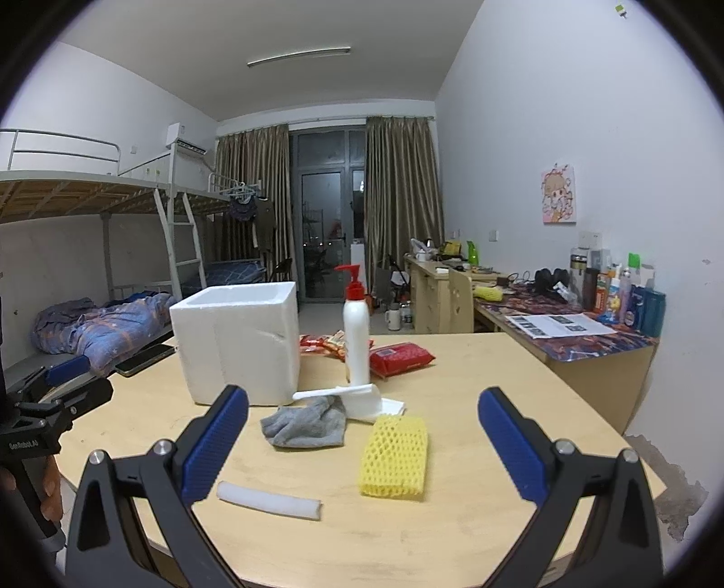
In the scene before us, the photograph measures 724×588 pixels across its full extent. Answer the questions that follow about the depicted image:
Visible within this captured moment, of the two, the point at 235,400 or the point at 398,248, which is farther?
the point at 398,248

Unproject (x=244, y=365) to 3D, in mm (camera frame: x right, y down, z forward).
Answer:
(-166, 80, 358)

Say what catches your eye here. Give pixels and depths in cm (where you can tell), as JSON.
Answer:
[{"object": "foam strip", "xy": [269, 500], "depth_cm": 20.7}, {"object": "foam box", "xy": [237, 344], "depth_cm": 34.9}, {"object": "yellow foam net sleeve", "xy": [394, 458]}, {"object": "sock", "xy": [305, 428], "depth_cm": 30.1}]

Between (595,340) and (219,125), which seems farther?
(219,125)

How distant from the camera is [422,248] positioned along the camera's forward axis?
9.591 ft

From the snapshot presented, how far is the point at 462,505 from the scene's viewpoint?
0.205 m

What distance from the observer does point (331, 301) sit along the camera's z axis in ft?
13.366

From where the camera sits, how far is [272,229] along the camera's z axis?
354.4 centimetres

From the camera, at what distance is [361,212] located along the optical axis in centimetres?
376.4

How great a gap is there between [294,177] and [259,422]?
13.044 ft

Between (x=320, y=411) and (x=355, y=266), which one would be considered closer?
(x=320, y=411)

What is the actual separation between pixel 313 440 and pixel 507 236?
1.932m

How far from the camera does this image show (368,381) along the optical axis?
0.417 meters

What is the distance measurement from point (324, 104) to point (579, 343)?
13.912ft

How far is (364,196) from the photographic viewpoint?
358.5 cm

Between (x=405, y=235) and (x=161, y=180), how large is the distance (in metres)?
3.246

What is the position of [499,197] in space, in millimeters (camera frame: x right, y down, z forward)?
(1030, -838, 1797)

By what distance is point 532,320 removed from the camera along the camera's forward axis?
0.741 meters
